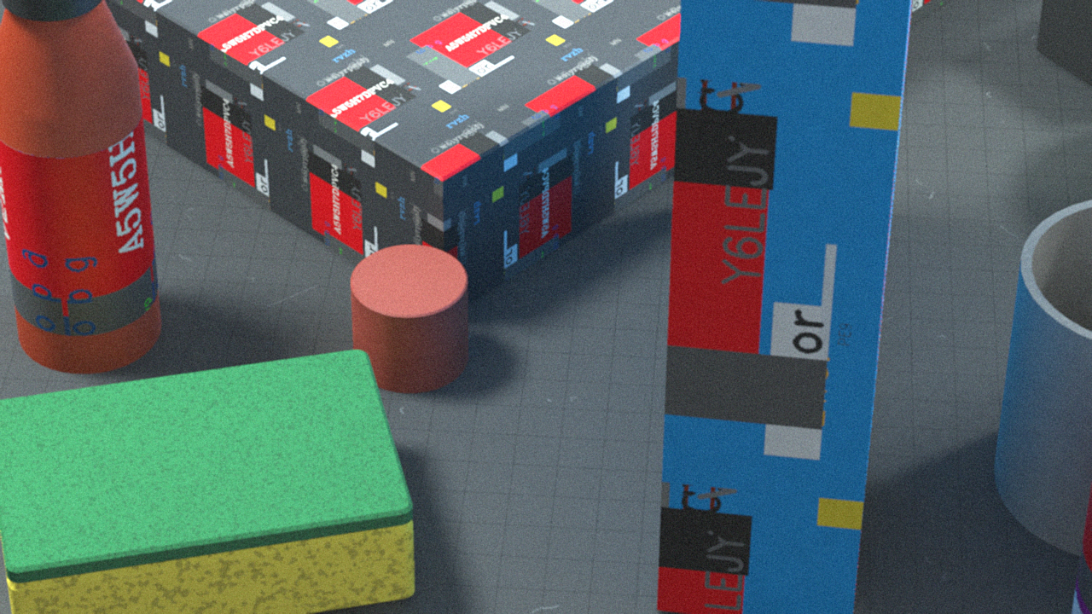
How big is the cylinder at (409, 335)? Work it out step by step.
True size ≈ 4.5 cm
Edges: (408, 245), (411, 392)
Size in pixels = √((411 - 408)² + (392 - 245)²) = 147 px
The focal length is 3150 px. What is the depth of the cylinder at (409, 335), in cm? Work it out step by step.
Depth = focal length · true size / size in pixels = 3150 · 4.5 / 147 = 96.4 cm
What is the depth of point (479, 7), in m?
1.02
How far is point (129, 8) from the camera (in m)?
1.03
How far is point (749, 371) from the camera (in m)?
0.82
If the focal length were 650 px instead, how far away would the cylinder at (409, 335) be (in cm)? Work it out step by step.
Depth = focal length · true size / size in pixels = 650 · 4.5 / 147 = 19.9 cm
